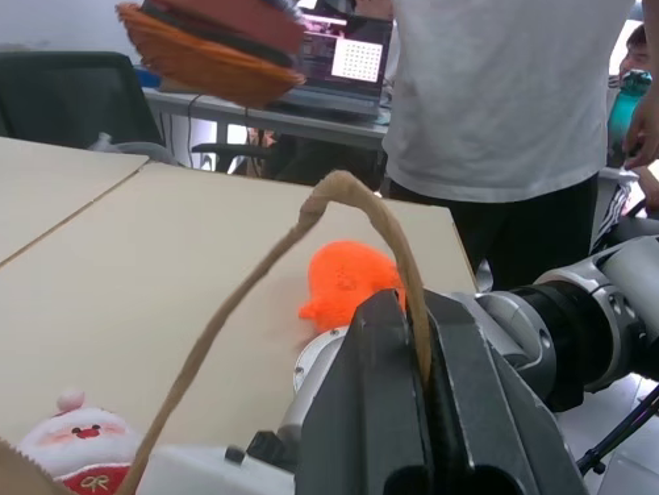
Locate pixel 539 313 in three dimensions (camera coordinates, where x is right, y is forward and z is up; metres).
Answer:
(0.106, 0.256, -0.034)

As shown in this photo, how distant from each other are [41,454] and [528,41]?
79.3 centimetres

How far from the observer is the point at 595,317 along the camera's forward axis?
26.3 cm

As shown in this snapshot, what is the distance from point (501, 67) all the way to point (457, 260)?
0.349m

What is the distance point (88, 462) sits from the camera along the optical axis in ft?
0.819

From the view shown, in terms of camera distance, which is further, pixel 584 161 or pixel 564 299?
pixel 584 161

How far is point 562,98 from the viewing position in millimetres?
807

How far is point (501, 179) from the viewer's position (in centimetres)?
86.3

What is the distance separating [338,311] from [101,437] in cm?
18.7

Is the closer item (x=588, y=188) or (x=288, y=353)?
(x=288, y=353)

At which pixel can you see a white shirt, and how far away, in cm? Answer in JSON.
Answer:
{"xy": [517, 67], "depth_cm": 78.9}

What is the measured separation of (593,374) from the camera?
262 millimetres

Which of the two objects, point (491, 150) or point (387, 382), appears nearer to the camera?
point (387, 382)

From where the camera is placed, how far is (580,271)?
289 millimetres

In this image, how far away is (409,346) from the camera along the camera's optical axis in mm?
72

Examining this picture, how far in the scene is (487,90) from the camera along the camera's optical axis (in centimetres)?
81.1

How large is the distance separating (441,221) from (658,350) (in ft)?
1.744

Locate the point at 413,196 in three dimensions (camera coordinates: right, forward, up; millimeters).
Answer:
(150, 915, 89)
